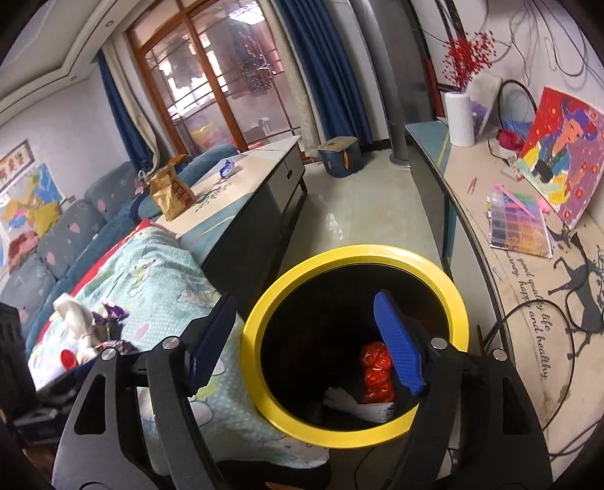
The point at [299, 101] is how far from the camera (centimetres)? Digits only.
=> 168.7
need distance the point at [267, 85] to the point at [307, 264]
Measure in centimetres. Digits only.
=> 229.6
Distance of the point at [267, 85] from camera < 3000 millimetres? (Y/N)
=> Y
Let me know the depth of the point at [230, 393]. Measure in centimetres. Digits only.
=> 18.1
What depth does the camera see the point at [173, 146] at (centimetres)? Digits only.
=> 242.9
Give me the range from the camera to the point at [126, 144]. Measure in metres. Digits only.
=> 2.046
